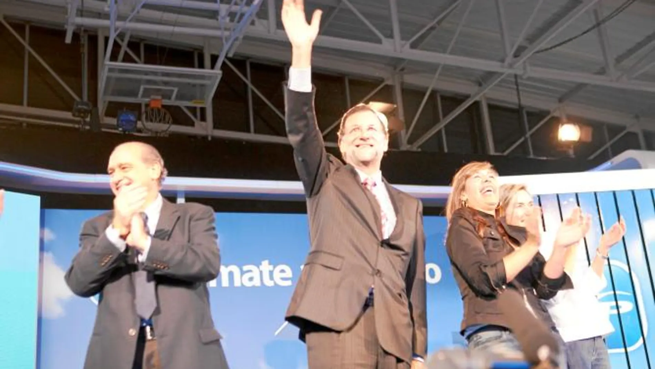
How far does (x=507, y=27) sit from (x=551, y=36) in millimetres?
517

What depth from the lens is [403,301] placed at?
7.06 feet

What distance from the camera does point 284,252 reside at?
2977 mm

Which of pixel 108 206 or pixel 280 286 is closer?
pixel 280 286

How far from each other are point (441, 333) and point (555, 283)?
62cm

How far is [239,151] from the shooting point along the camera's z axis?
7289 mm

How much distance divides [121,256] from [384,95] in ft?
31.6

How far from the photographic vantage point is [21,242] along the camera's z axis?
2475 millimetres

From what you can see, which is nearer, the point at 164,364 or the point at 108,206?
the point at 164,364

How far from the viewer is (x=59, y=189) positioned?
259cm

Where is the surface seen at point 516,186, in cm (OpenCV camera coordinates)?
(70, 1, 296)

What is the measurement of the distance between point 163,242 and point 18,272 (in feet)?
2.32

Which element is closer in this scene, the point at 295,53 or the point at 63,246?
the point at 295,53

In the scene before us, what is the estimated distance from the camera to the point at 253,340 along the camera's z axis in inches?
111

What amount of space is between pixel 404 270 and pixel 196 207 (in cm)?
61

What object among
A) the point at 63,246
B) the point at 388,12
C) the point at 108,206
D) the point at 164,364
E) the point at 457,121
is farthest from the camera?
the point at 457,121

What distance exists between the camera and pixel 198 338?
6.64 ft

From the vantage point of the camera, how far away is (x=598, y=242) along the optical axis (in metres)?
3.25

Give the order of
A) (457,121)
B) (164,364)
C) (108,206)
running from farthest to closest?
(457,121) > (108,206) > (164,364)

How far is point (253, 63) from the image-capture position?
35.4ft

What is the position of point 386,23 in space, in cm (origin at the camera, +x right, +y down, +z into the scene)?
(75, -202, 1003)

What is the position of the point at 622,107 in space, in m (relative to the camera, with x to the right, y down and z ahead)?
(4.46, -1.17, 12.05)

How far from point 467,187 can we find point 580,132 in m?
8.04
